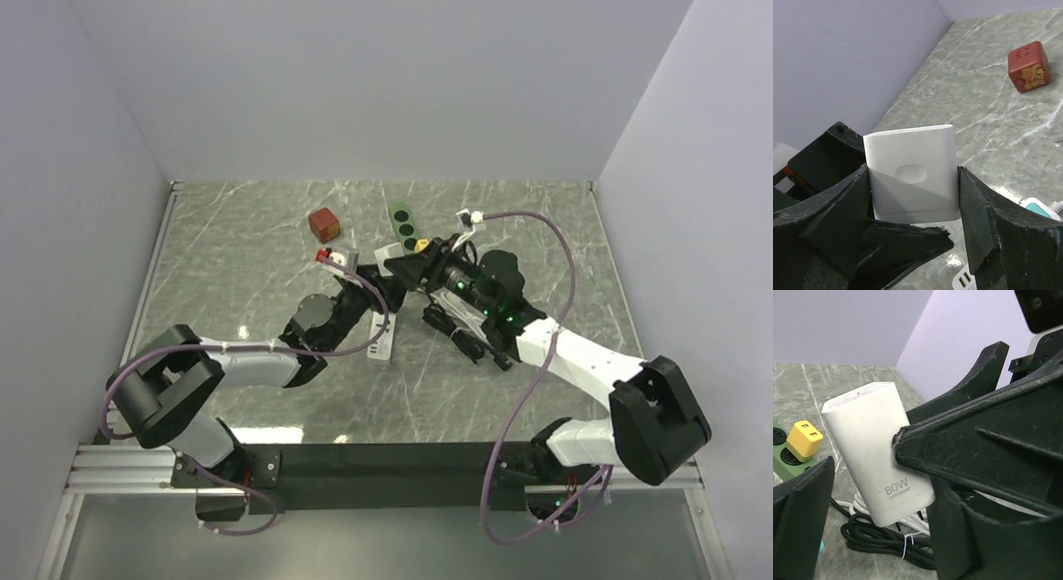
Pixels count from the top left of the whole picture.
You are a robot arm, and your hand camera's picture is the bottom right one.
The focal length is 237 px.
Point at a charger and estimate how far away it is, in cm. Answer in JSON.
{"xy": [875, 453], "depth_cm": 9.6}
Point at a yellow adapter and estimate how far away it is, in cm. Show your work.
Pixel: (805, 440)
Opposite edges: (791, 428), (816, 453)
Size in pixels = sqrt((816 - 791)^2 + (453 - 428)^2) = 35 px
Physical size ≈ 4.8 cm
Distance from the camera = focal length * physical size / size in pixels = 237 * 4.8 / 35 = 32.5 cm
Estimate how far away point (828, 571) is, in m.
0.285
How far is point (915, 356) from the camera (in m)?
0.775
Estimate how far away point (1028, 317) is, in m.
0.163
